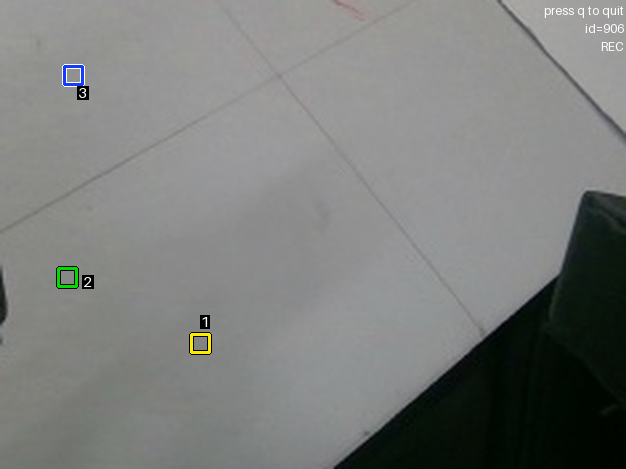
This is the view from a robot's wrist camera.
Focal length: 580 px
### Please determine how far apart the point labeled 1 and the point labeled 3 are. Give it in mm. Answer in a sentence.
Measured point to point, the point labeled 1 and the point labeled 3 are 92 millimetres apart.

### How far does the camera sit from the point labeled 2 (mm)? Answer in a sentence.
The camera sees the point labeled 2 at a depth of 151 millimetres.

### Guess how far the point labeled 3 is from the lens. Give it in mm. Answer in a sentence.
The point labeled 3 appears at a camera distance of 172 millimetres.

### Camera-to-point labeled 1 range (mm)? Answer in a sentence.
Relative to the camera, the point labeled 1 sits at a depth of 155 millimetres.

